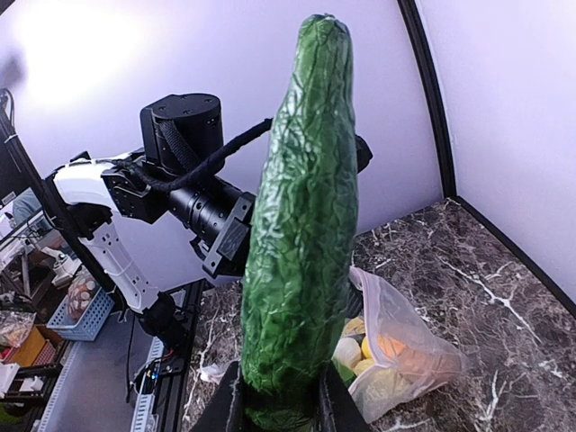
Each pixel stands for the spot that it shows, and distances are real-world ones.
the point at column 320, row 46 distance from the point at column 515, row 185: 59.5 centimeters
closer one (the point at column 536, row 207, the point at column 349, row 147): The point at column 349, row 147
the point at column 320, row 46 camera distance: 6.4 centimeters
